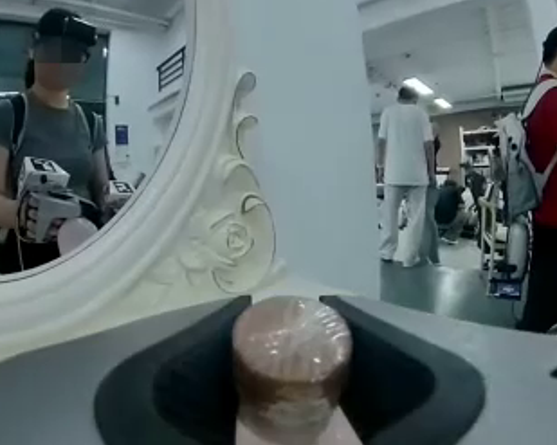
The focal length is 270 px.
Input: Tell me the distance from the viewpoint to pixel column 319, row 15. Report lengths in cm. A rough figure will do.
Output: Around 50 cm.
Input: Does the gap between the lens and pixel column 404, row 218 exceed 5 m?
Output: No
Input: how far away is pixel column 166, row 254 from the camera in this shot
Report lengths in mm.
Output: About 297 mm from the camera.
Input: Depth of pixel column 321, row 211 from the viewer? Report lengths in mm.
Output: Its depth is about 545 mm.
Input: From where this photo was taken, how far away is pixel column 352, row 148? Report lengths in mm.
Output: 635 mm from the camera.
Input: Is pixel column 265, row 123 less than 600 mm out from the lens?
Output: Yes
